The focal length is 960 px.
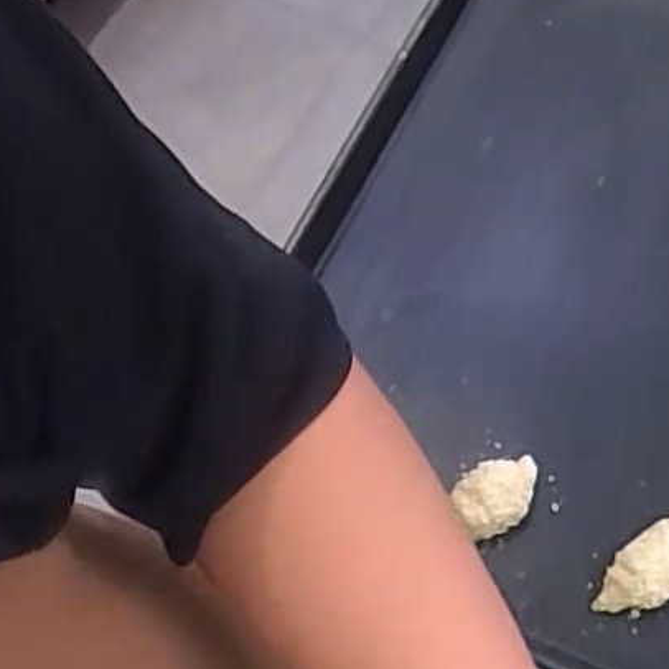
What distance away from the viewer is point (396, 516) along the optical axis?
321mm

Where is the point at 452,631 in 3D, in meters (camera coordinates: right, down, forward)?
(0.040, 0.100, 0.316)

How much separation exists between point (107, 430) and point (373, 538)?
90 millimetres

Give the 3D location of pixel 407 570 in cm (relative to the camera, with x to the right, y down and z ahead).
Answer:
(2.5, 7.9, 31.7)

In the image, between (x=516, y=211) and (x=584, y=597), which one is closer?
(x=584, y=597)

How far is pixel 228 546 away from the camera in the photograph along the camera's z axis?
328mm

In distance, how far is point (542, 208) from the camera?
0.58 meters

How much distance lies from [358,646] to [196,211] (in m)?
0.15

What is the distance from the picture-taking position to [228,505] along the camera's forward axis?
1.063ft

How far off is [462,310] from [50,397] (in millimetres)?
353

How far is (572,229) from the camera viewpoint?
56.6 cm

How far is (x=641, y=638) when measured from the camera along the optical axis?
47.1 cm

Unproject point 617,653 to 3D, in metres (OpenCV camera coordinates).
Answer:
(0.145, 0.164, 0.471)

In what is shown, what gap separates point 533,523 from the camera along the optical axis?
50.3 centimetres

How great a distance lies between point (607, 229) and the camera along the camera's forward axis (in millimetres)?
559

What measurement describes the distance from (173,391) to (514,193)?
13.75 inches

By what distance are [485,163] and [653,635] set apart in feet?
0.98

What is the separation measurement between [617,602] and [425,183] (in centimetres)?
27.5

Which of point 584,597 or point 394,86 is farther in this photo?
point 394,86

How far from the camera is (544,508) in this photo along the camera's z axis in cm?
50.6
